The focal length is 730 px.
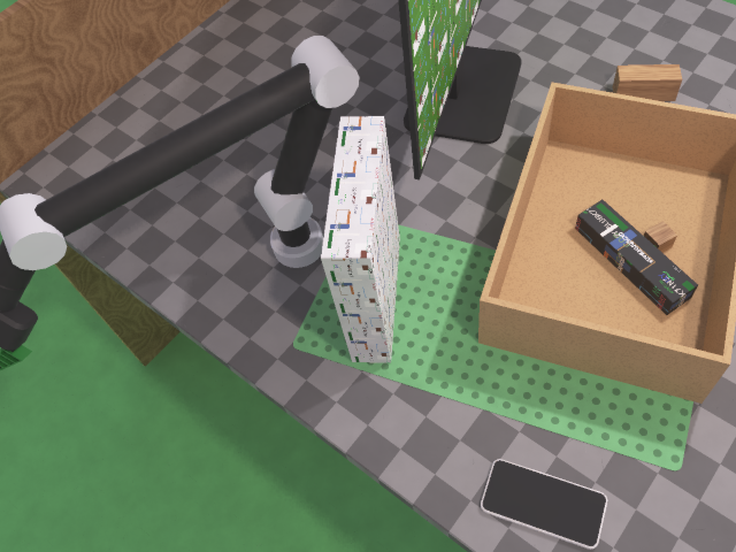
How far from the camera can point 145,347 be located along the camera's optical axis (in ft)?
6.031

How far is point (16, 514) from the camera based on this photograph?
1.709m

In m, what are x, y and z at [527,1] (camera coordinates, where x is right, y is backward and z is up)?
(0.305, -1.384, 0.525)

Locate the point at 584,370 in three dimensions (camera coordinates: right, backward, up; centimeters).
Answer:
(29.2, -97.1, -12.8)

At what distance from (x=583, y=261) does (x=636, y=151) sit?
22.3 centimetres

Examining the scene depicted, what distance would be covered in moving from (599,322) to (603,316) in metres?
0.011

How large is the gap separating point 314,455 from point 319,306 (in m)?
0.732

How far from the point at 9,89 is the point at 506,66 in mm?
837

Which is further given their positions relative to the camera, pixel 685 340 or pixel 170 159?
pixel 685 340

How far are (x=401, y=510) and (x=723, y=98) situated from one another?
1.053m

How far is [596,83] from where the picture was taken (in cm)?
125.3

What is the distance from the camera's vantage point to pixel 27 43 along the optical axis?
3.900 ft

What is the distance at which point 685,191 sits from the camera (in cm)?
110.7

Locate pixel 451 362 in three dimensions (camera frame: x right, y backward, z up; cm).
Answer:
(11.6, -100.4, -12.0)

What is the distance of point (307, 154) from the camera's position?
95.9 centimetres

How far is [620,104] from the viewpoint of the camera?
1076 millimetres

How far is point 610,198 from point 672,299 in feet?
0.697

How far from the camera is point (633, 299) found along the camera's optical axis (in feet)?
3.346

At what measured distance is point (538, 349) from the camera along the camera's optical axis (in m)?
0.966
